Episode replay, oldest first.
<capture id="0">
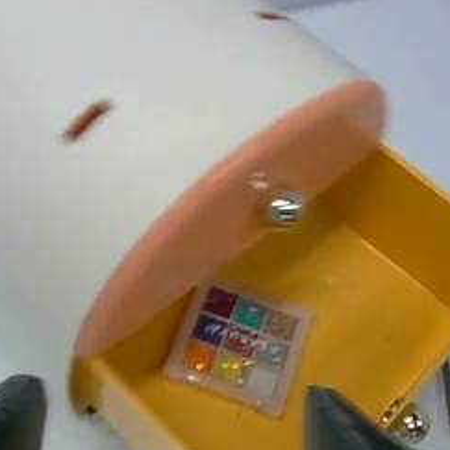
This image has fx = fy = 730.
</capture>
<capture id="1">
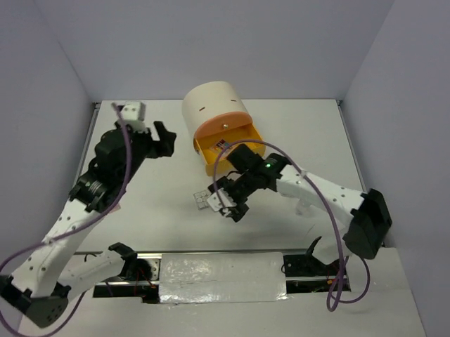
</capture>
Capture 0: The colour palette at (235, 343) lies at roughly 16.5 in from the camera.
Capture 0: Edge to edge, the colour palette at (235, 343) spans 2.8 in.
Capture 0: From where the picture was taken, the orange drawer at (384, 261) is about 18.4 in away.
